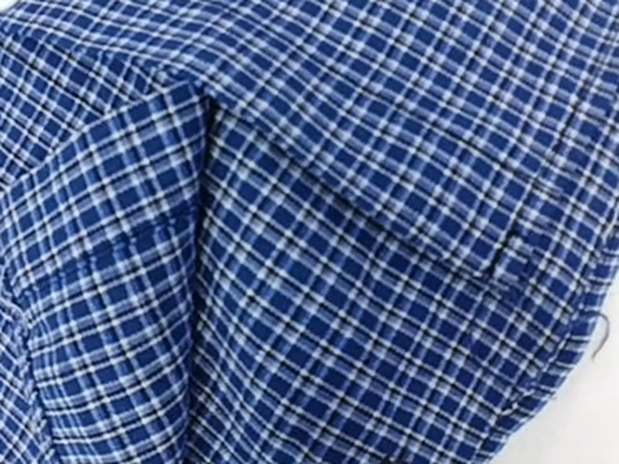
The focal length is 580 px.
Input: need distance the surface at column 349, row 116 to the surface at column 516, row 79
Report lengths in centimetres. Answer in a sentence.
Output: The surface at column 349, row 116 and the surface at column 516, row 79 are 4.0 centimeters apart.
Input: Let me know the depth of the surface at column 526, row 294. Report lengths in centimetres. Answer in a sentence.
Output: The surface at column 526, row 294 has a depth from the camera of 12.0 centimeters.
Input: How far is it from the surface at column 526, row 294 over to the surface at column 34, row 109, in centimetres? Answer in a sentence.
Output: A string stretched from the surface at column 526, row 294 to the surface at column 34, row 109 would measure 12.5 centimeters.
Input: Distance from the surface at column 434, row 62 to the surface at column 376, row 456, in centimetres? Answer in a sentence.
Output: The vector from the surface at column 376, row 456 to the surface at column 434, row 62 has a length of 8.9 centimeters.
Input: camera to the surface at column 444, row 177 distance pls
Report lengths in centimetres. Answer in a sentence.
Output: In camera coordinates, the surface at column 444, row 177 has a depth of 11.9 centimeters.
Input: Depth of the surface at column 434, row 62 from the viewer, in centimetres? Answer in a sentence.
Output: From where the picture was taken, the surface at column 434, row 62 is about 12.5 centimeters away.
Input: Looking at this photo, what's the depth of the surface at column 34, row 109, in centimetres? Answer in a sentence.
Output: The camera sees the surface at column 34, row 109 at a depth of 13.1 centimeters.
